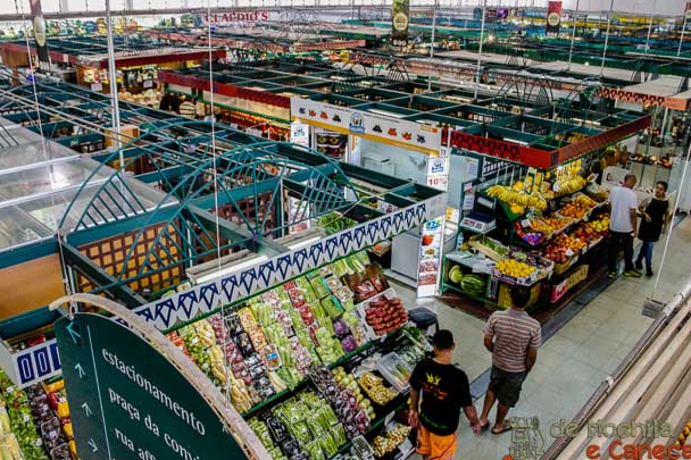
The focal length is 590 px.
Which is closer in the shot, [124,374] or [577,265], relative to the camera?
[124,374]

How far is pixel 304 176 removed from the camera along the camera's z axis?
251 inches

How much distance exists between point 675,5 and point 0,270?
4904cm

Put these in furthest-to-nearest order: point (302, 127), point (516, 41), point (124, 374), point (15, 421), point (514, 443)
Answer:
point (516, 41)
point (302, 127)
point (15, 421)
point (514, 443)
point (124, 374)

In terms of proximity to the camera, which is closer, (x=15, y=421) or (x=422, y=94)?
(x=15, y=421)

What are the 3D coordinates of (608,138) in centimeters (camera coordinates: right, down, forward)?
(401, -140, 893)

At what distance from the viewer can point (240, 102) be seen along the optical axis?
1221 centimetres

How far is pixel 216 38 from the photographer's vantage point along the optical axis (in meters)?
21.2

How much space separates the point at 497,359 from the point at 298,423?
2.05 metres

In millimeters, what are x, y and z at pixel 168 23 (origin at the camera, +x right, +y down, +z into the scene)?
(-9327, -10918, 30835)

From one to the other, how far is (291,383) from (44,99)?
7.48m

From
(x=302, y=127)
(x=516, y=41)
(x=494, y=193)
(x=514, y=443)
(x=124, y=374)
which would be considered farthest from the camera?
(x=516, y=41)

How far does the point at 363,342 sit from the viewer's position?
20.0ft

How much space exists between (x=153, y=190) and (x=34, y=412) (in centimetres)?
221

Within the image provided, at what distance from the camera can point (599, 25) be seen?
1199 inches

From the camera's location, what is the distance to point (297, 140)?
35.8ft

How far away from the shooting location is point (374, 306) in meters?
6.37

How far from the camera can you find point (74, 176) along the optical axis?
615 centimetres

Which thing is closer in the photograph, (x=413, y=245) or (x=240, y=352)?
(x=240, y=352)

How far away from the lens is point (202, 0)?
30207mm

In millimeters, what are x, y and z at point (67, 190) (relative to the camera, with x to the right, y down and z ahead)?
(-2683, -384, 5652)

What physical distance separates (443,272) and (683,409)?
22.4ft

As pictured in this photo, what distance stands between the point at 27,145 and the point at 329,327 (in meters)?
4.39
